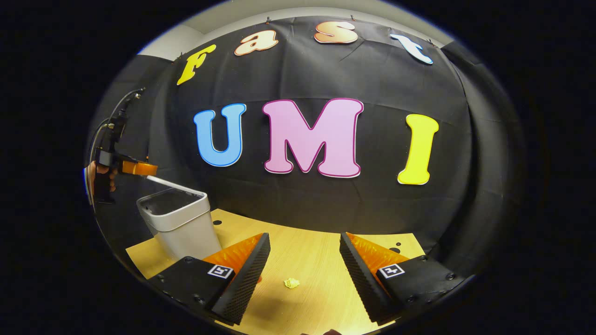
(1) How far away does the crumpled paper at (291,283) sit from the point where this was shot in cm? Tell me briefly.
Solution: The crumpled paper at (291,283) appears at a camera distance of 32.6 cm.
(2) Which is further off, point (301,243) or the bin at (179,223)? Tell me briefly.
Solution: For point (301,243) versus the bin at (179,223), the deeper object is point (301,243).
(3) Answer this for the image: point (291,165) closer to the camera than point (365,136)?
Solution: no
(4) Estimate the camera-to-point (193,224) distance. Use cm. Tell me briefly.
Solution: From the viewpoint of this photo, point (193,224) is 29.7 cm away.
